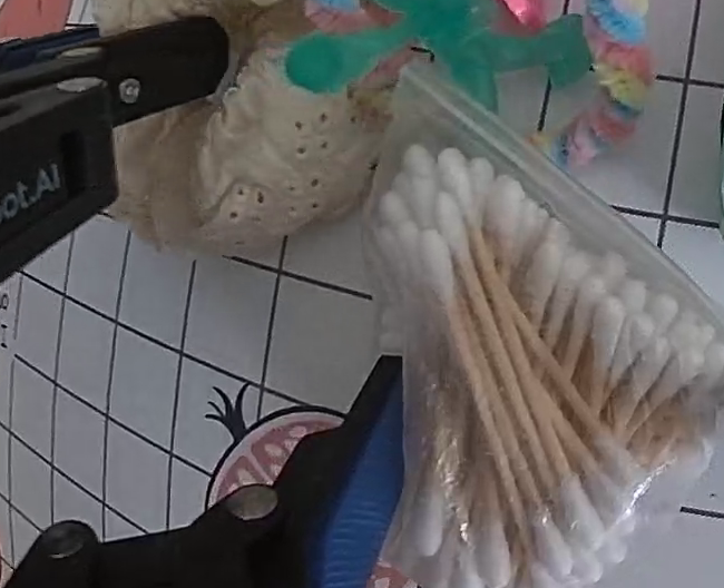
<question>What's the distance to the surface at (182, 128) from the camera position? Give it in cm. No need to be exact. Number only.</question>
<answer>17</answer>
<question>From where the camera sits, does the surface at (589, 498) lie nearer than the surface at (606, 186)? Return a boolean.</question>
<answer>true</answer>
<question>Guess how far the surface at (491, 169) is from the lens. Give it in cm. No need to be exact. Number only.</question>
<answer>11</answer>
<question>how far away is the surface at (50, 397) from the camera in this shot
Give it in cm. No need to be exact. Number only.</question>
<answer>24</answer>
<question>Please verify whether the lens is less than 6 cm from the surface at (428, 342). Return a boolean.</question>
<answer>false</answer>
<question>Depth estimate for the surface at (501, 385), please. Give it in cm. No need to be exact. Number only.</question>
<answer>11</answer>
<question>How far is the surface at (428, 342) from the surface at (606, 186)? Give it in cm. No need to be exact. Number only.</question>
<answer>6</answer>
